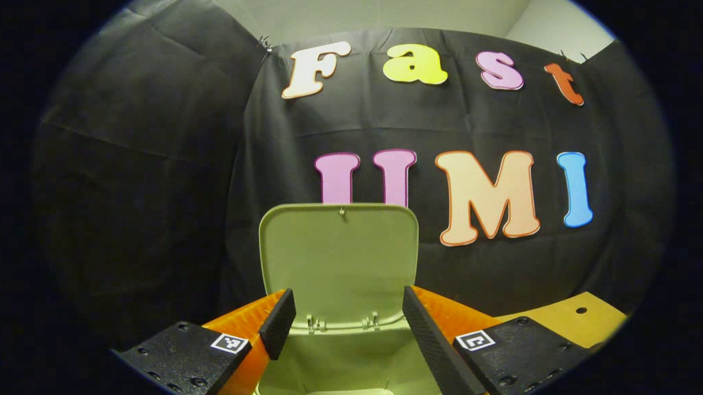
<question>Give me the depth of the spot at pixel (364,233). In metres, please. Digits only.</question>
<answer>0.238</answer>
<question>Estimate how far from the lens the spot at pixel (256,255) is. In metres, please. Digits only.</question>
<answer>0.731</answer>
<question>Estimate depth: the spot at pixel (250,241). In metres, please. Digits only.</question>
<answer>0.723</answer>
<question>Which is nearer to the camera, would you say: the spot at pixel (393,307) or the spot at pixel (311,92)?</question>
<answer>spot at pixel (393,307)</answer>
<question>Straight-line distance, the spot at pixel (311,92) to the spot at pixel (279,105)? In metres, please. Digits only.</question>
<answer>0.135</answer>
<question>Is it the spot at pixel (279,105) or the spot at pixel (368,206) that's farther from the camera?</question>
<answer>spot at pixel (279,105)</answer>
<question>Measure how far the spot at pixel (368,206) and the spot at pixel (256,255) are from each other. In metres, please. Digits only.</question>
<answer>0.663</answer>
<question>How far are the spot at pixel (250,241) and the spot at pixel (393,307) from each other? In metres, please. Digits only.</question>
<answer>0.631</answer>
